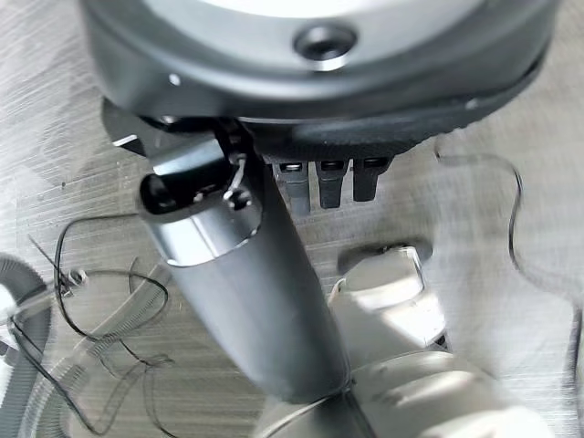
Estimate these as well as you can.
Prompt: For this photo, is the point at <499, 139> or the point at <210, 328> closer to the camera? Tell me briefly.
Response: The point at <210, 328> is nearer.

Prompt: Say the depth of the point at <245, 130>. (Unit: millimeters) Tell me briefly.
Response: Its depth is about 68 mm.

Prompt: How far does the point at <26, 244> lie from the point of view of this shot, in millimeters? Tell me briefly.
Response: Looks like 959 mm.

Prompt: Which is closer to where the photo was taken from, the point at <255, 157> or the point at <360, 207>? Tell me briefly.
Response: the point at <255, 157>

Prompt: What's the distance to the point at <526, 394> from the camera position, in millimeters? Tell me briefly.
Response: Looks like 508 mm.

